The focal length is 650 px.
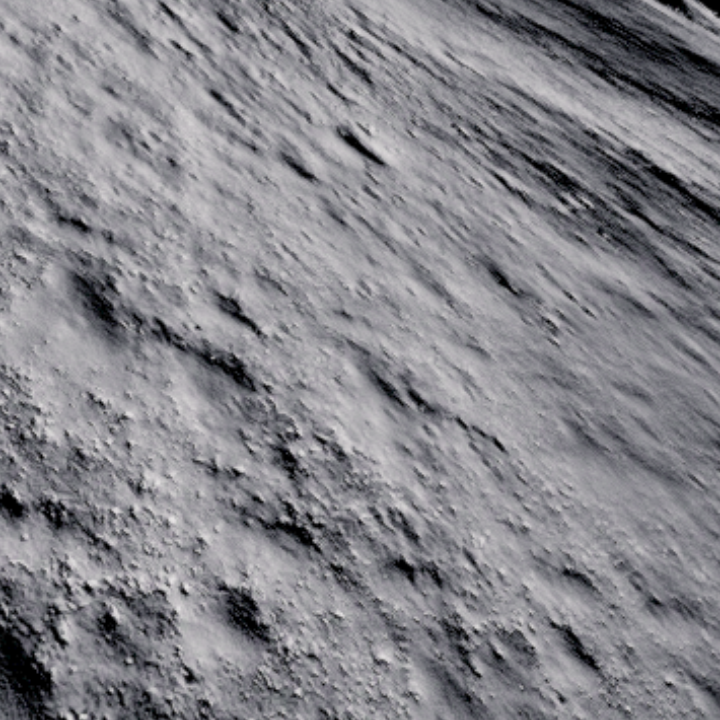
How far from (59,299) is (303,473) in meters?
3.44

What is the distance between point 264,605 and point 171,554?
100cm

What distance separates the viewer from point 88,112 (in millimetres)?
10017

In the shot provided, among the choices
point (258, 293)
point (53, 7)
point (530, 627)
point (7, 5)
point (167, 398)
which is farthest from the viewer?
point (53, 7)

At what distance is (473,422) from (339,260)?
3572 millimetres

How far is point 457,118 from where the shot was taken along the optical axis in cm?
2147

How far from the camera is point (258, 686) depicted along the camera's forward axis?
572 cm

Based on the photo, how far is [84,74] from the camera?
10.8m

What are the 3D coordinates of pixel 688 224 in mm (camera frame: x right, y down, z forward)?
(12102, -5164, 24888)

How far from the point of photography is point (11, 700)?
4.61 m

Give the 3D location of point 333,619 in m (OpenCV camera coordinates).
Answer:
(-0.29, 2.50, 6.52)

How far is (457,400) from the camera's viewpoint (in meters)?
10.2

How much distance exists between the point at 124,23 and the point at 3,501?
11.6 meters

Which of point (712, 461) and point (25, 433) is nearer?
point (25, 433)

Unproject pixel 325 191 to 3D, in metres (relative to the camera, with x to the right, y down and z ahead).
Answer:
(-0.73, -3.41, 12.77)

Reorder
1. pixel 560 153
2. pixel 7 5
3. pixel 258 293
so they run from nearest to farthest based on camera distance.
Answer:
pixel 258 293, pixel 7 5, pixel 560 153

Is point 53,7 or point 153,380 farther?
point 53,7

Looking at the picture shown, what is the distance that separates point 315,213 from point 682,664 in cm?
871

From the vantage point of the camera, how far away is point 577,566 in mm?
9024

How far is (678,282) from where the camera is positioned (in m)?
19.7

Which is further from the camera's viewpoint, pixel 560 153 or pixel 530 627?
pixel 560 153

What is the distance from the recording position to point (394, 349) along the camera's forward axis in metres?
10.2

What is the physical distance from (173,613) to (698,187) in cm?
3087
